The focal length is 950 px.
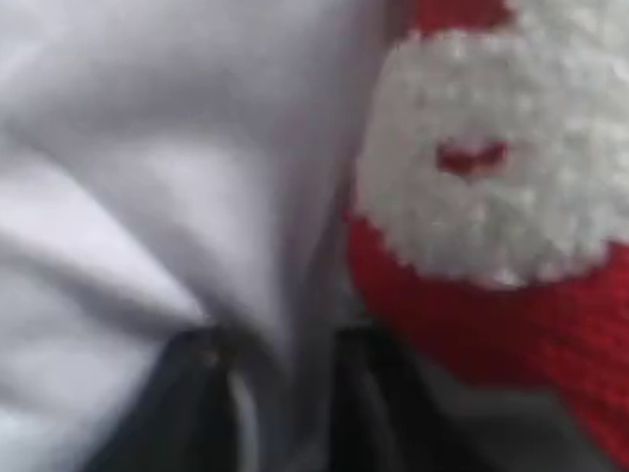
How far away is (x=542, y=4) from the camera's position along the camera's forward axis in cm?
9.9

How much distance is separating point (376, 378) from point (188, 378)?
2.0cm

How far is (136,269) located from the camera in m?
0.115

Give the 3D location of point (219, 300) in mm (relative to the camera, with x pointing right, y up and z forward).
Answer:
(-12, -8, 117)

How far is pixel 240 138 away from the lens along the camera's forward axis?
0.382 feet

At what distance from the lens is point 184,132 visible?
0.378ft

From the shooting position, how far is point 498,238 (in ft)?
0.328

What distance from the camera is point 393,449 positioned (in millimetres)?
89

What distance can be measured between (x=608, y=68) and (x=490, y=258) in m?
0.023

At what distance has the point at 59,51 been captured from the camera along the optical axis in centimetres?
11.2

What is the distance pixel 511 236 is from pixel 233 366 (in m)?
0.035

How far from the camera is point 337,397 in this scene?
4.15 inches

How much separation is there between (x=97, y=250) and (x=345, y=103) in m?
0.035

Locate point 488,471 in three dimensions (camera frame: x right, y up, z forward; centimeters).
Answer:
(1.5, -2.0, 8.7)

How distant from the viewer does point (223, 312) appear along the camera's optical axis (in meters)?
0.117

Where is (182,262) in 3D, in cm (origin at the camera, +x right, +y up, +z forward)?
(-1.6, -0.3, 11.6)

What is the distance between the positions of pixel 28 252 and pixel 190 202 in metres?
0.020
